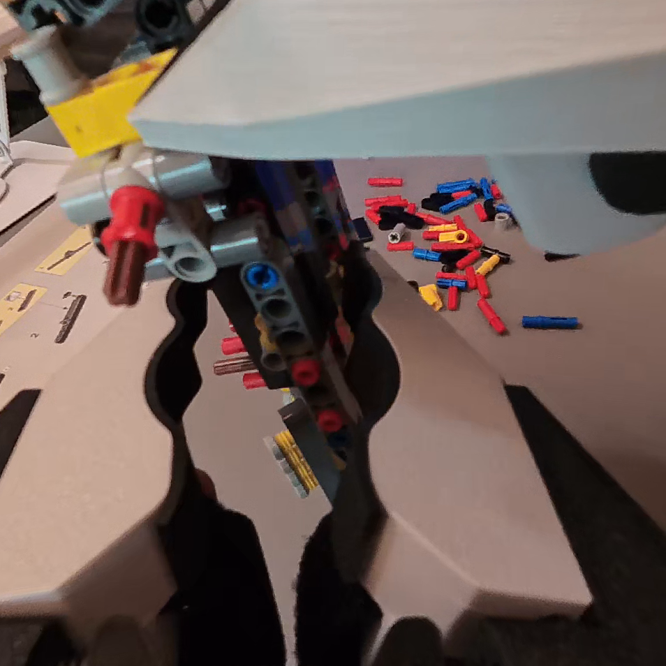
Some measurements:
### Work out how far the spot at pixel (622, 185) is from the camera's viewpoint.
7.7 cm

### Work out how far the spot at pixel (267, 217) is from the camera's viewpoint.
9.4 cm

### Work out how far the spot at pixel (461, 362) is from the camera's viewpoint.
10.3 cm

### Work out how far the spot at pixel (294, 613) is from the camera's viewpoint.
20.4 cm

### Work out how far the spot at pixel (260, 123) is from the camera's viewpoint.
6.1 cm

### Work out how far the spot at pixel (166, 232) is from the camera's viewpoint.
8.3 cm

